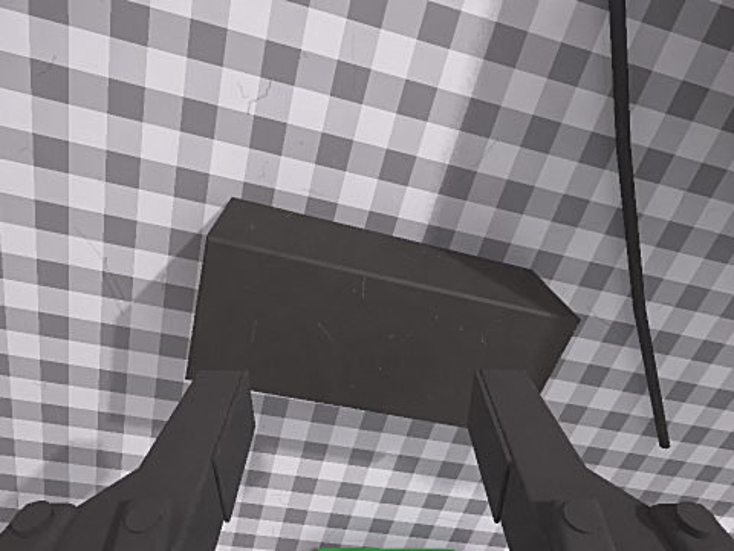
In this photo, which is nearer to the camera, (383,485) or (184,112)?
(184,112)

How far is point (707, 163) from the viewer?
136 mm

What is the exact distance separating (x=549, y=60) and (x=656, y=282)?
8.1cm

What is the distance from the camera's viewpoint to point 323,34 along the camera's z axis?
11.3 centimetres

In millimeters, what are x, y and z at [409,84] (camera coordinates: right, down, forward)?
(11, -49, 120)

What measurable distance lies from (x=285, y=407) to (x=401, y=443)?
0.152ft

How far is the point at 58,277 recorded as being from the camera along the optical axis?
134 mm

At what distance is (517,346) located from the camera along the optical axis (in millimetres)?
119

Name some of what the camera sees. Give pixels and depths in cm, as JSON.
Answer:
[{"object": "box", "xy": [366, 316], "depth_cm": 11.1}]

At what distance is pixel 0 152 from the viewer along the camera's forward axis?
11.8 cm

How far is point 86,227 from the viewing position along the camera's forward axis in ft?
0.420

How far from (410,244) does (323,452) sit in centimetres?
8.9

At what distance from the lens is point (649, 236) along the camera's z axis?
0.145 meters

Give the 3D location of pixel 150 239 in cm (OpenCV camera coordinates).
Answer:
(-6.3, -1.0, 13.1)

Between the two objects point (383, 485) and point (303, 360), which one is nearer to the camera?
point (303, 360)

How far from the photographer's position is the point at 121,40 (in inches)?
4.32

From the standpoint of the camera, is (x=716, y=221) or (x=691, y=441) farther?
(x=691, y=441)

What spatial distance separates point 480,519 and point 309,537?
7.3 cm
